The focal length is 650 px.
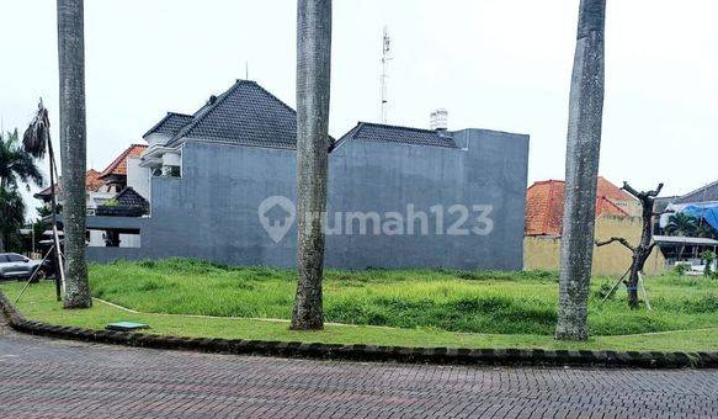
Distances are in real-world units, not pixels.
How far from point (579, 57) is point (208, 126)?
24.6 metres

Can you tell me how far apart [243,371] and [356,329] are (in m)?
3.34

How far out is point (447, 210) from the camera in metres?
34.7

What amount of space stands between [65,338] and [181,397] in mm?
5720

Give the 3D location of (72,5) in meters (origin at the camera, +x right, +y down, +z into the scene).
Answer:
(-6.39, -4.54, 14.83)

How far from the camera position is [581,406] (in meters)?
6.73

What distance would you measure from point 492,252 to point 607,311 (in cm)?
2076

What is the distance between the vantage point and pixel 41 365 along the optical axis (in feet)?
29.0

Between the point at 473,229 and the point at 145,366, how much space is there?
91.8ft

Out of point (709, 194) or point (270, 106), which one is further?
point (709, 194)

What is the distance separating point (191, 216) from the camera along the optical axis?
30.1 metres

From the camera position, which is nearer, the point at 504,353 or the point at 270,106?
the point at 504,353

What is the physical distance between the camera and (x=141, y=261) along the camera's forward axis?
27.6 meters

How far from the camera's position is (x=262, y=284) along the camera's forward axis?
64.3 ft

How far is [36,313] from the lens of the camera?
14.3 m

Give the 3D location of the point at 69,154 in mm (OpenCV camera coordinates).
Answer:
(-6553, -1239, 15021)

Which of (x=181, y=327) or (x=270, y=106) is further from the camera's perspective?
(x=270, y=106)

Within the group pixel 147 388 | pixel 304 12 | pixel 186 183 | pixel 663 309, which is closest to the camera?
pixel 147 388

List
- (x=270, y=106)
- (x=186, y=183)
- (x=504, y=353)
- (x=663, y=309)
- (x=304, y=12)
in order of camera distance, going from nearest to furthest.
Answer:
(x=504, y=353) < (x=304, y=12) < (x=663, y=309) < (x=186, y=183) < (x=270, y=106)

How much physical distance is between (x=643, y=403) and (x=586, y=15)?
6.26 metres

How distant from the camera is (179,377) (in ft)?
26.5

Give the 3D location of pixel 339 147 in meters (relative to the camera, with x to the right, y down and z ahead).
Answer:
(-0.98, -3.11, 32.81)

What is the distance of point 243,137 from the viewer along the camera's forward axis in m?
32.7
